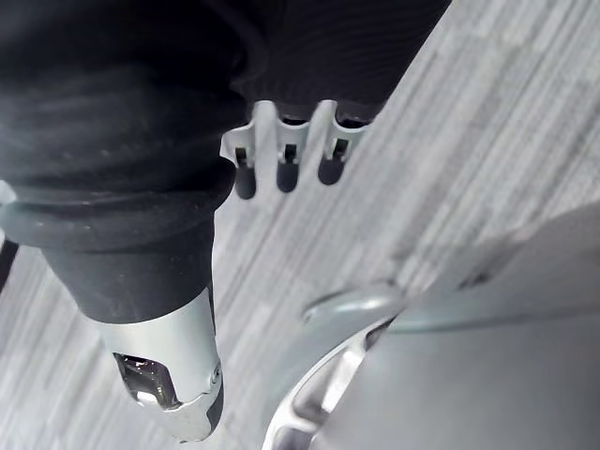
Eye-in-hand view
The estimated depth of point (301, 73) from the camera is 7.6cm.
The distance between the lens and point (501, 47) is 53.5cm.
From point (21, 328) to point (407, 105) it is 134.5cm.
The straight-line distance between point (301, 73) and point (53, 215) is 6.5cm.
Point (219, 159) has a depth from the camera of 6.3cm.
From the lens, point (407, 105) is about 58.1cm away.
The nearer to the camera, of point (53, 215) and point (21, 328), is point (53, 215).
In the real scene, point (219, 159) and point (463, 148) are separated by 60.6cm, point to point.
